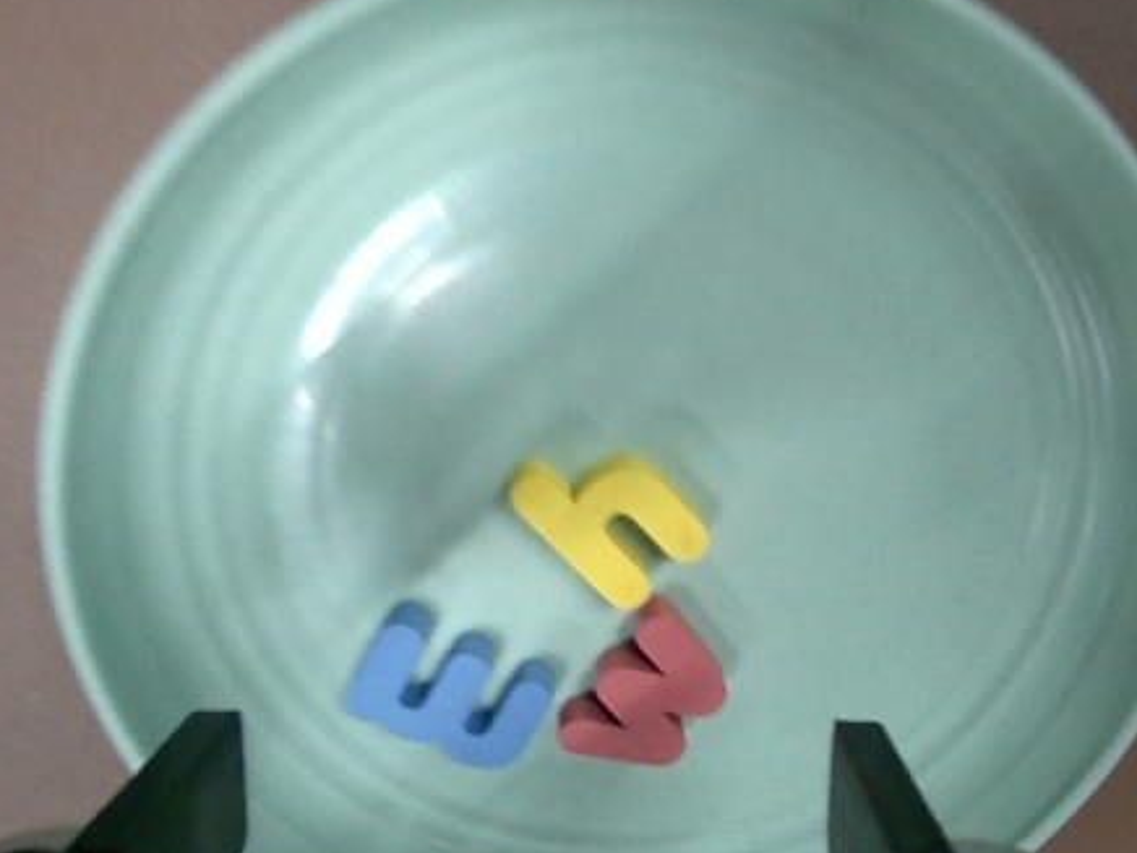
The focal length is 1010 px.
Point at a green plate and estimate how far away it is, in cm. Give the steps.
Location: (705, 194)
Edges: (120, 750), (1135, 157)
Span in the image = √((1135 - 120)² + (750 - 157)²) = 1176 px
Physical span ≈ 19.5 cm
Distance from the camera = focal length · physical span / span in the image = 1010 · 19.5 / 1176 = 16.7 cm
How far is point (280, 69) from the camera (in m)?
0.15
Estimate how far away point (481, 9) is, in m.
0.15
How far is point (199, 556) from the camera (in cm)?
18.6
